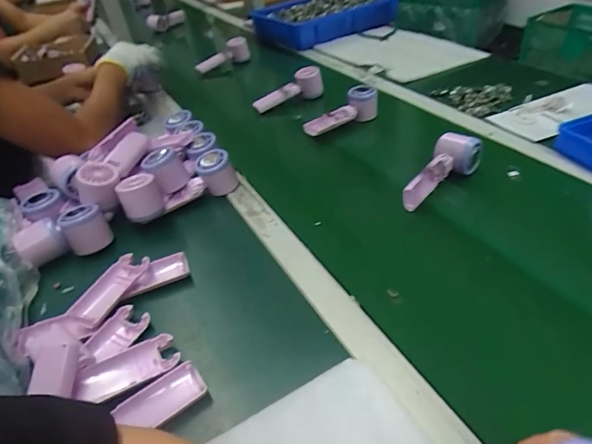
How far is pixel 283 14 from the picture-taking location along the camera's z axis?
4.532 ft

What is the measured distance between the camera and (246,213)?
626 millimetres

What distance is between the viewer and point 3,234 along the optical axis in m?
0.553

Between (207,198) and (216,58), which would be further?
(216,58)

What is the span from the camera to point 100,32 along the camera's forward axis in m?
1.826

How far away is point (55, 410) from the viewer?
0.932ft

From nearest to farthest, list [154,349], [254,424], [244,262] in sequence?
1. [254,424]
2. [154,349]
3. [244,262]

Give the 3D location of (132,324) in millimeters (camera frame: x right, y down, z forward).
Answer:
(-185, 117, 471)

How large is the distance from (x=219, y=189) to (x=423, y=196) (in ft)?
1.051

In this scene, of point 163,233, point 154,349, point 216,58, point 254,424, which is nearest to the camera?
point 254,424

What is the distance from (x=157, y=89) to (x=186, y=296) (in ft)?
2.591

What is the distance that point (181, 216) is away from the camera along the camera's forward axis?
0.640 meters

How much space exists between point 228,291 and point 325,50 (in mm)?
934

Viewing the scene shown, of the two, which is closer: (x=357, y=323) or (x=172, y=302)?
(x=357, y=323)

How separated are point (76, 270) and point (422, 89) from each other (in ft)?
2.651

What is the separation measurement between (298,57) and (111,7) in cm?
78.0

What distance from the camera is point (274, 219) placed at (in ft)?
1.962

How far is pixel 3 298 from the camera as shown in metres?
0.469

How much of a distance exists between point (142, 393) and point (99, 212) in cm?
29.4

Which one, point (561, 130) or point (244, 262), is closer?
point (244, 262)

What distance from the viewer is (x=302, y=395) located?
37.2 cm

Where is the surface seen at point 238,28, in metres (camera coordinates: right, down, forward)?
(-0.256, -0.868, 1.833)

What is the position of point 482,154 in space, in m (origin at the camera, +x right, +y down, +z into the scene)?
(0.292, -0.106, 0.625)
